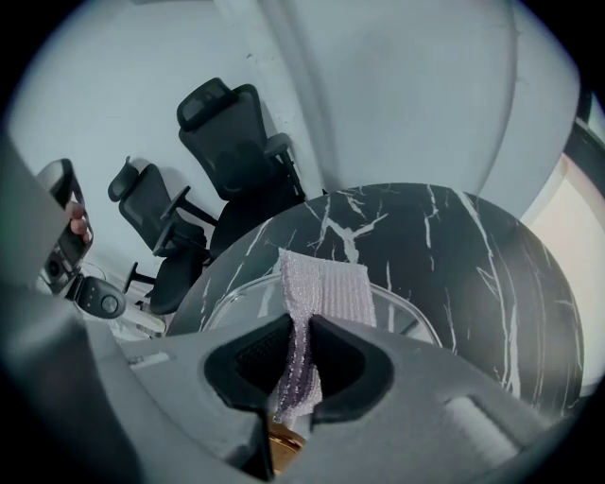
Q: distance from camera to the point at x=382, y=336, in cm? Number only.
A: 6.3
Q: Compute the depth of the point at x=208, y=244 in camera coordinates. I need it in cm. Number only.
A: 95.0
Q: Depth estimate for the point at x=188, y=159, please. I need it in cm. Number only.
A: 69.2
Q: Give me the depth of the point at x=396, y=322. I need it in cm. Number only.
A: 11.6
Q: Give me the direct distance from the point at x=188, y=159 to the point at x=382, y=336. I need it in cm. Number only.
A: 117.1
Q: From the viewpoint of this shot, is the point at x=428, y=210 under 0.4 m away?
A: Yes.
